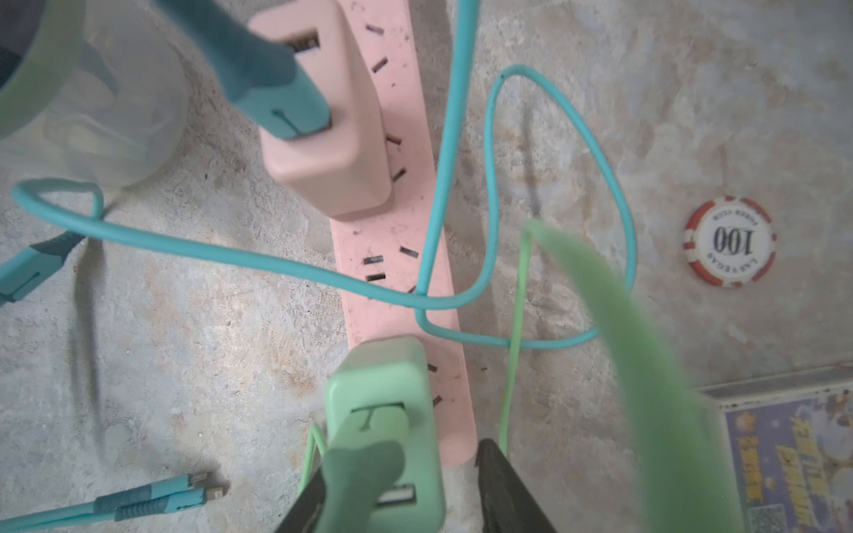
Q: Measured only along the gripper's pointing direction, how far away from the fingertips is the red-and-white chip in cm?
A: 7.7 centimetres more.
Q: what sideways move puts the gripper in line with the red-and-white chip in cm?
A: 15.2 centimetres to the right, more or less.
